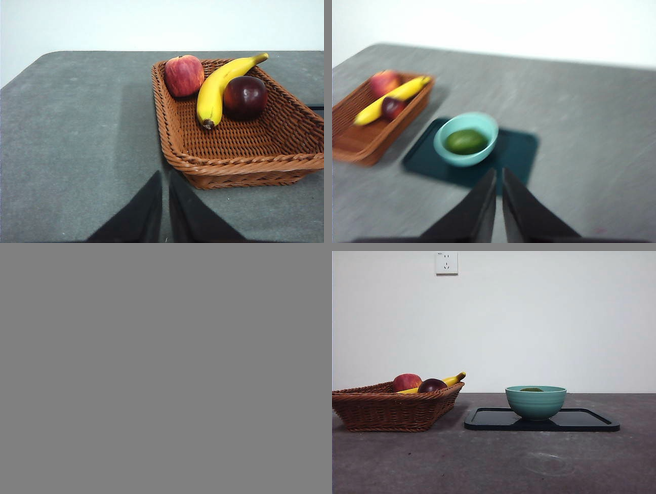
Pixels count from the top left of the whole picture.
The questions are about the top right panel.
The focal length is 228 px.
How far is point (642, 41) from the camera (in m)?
0.649
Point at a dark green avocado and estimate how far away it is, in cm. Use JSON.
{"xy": [465, 141], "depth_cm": 46.3}
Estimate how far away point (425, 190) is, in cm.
43.7
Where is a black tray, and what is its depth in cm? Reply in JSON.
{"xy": [514, 152], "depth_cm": 48.6}
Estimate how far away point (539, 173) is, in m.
0.446
